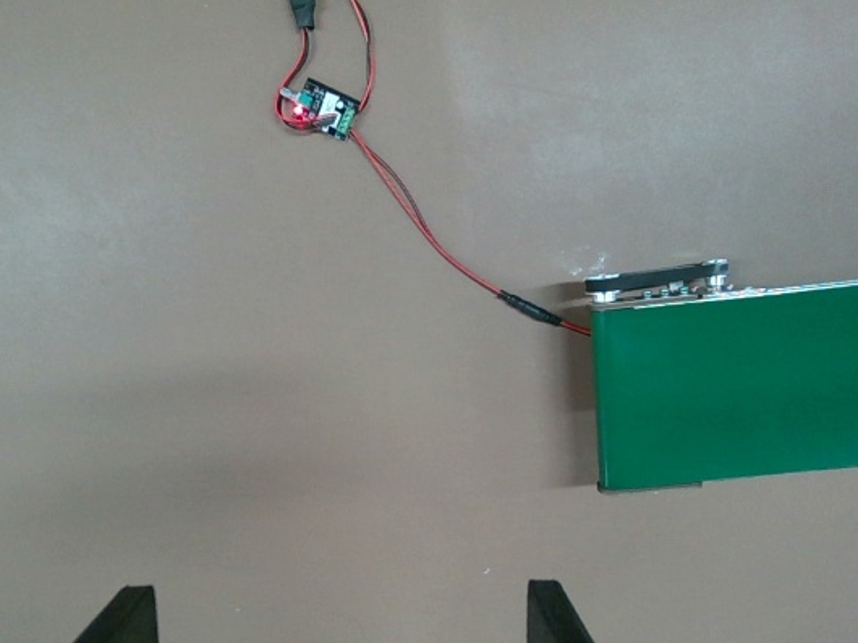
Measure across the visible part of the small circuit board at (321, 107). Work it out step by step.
True size ≈ 5.2 cm
Endpoints: (294, 95), (352, 121)
Size in pixels = √((352 - 294)² + (121 - 95)²) = 64 px
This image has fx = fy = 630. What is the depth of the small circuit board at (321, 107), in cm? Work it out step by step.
Depth = focal length · true size / size in pixels = 630 · 5.2 / 64 = 51.2 cm
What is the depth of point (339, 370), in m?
0.576
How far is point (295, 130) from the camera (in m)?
0.539
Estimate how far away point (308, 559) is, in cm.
61.2
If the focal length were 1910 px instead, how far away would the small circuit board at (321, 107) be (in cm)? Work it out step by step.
Depth = focal length · true size / size in pixels = 1910 · 5.2 / 64 = 155.2 cm
